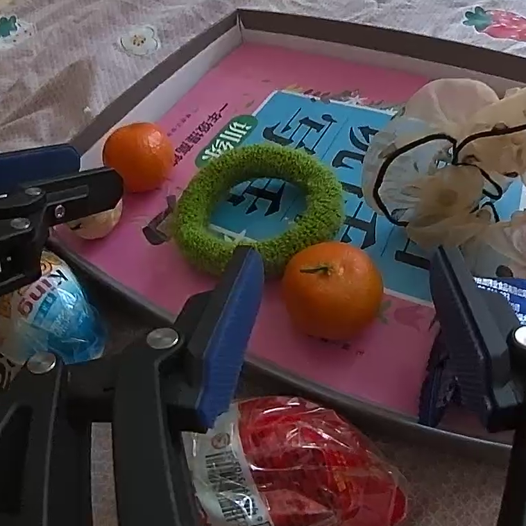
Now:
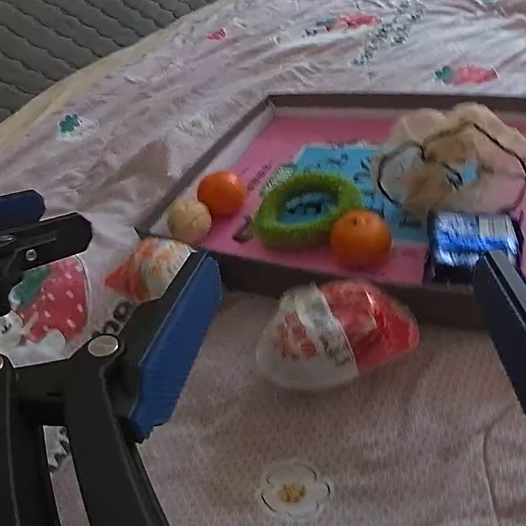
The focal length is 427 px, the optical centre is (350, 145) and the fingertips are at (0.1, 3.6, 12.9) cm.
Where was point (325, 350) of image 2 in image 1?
out of view
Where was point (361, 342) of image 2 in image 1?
out of view
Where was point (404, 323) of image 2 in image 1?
[385, 485]
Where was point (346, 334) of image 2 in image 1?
out of view
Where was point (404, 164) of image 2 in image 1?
[421, 163]
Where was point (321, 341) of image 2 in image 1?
out of view
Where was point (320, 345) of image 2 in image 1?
out of view
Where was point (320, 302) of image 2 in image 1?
[237, 468]
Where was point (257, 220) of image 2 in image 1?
[179, 212]
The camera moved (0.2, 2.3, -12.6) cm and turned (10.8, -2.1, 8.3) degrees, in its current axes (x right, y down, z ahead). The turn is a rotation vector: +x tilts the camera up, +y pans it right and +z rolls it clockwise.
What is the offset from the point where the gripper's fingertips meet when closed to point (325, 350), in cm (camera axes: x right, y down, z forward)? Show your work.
Same point in image 1: out of view, so can't triangulate
Depth ≈ 17.7 cm
Right of the camera ≈ -1.1 cm
Down from the camera ≈ 9.2 cm
From the fingertips = (right, down, depth) − fingertips = (-1.1, 9.2, 17.7) − (0.1, 3.6, 12.9) = (-1.2, 5.6, 4.8) cm
Is that point where the fingertips would close? no
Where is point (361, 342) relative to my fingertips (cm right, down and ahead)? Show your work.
Same point in image 1: out of view, so can't triangulate
Depth ≈ 18.1 cm
Right of the camera ≈ 0.5 cm
Down from the camera ≈ 9.0 cm
From the fingertips = (right, down, depth) − fingertips = (0.5, 9.0, 18.1) − (0.1, 3.6, 12.9) = (0.4, 5.4, 5.2) cm
Is that point where the fingertips would close? no
